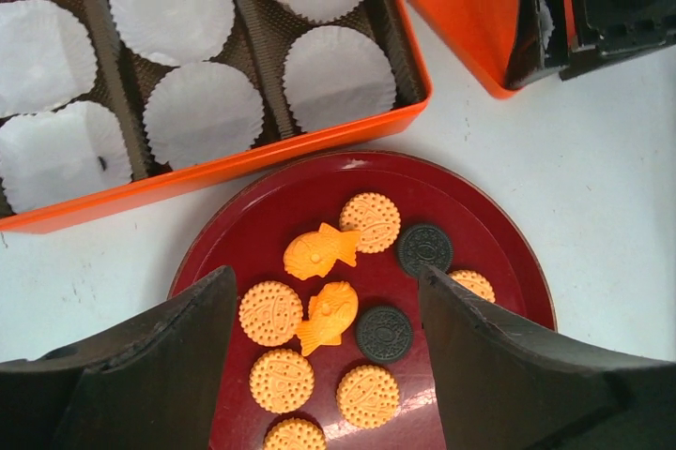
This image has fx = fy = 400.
<question>From the camera's view, which side of the gripper, right or left, is the same side the white paper liner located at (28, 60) is on?</question>
<answer>Left</answer>
<question>To list the tan disc located at (283, 375) after the white paper liner when naming things across the image from one edge to the other, which edge, left or right, do you begin at?</question>
<answer>Left</answer>
<question>Would the claim 'the tan disc located at (283, 375) sits to the left of the black disc located at (385, 335) from the camera's view' be a mistake?</question>
<answer>No</answer>
<question>Which is nearer to bumping into the bottom border of the picture: the white paper liner or the black disc located at (385, 335)?</question>
<answer>The black disc</answer>
